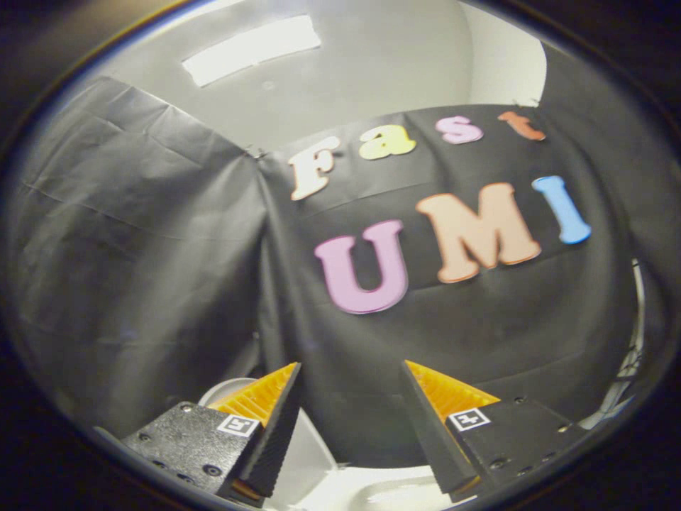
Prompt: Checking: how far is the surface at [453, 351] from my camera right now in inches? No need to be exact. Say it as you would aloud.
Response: Nineteen inches

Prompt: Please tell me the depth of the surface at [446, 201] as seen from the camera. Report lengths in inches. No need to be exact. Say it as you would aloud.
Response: Twenty-six inches

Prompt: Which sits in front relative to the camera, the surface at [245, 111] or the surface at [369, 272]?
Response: The surface at [369, 272]

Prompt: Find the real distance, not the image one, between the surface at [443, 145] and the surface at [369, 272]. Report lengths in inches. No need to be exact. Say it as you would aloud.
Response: Twenty-seven inches

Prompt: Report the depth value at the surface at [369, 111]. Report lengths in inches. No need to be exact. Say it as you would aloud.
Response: Forty-three inches

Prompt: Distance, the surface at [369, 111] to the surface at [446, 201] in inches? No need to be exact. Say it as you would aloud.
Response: Thirty-six inches

